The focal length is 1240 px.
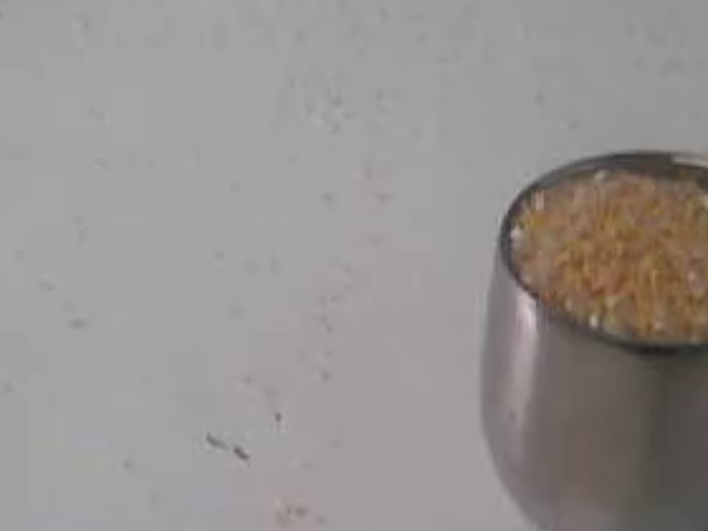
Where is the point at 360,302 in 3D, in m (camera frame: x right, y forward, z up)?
(0.002, 0.374, -0.011)

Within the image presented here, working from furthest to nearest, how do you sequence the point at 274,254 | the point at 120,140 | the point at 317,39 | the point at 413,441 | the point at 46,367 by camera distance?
the point at 317,39, the point at 120,140, the point at 274,254, the point at 46,367, the point at 413,441

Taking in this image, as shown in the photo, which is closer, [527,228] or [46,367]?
[527,228]

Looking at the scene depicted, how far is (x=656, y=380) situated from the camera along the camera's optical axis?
0.815ft

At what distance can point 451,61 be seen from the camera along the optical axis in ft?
1.571

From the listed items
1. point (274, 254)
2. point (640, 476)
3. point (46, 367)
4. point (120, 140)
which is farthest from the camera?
point (120, 140)

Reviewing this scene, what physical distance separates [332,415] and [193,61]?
20.5cm

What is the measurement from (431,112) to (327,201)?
62mm

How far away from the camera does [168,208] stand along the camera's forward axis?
418mm

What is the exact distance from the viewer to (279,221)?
0.409 meters

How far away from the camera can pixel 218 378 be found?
35.2cm

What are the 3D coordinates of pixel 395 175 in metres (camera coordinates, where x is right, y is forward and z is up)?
(0.014, 0.424, 0.030)

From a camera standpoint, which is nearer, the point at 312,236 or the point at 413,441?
the point at 413,441

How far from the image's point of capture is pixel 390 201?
1.357ft

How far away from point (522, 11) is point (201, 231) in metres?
0.176

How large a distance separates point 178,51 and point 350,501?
0.247 meters

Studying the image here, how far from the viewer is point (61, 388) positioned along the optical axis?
35.2cm

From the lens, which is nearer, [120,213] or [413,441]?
[413,441]

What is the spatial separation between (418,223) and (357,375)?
0.237 ft

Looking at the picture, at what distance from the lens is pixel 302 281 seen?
0.383 metres

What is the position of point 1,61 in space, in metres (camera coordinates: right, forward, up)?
(-0.143, 0.504, 0.082)

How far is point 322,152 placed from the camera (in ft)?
1.435

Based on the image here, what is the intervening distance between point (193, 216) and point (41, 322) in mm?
66
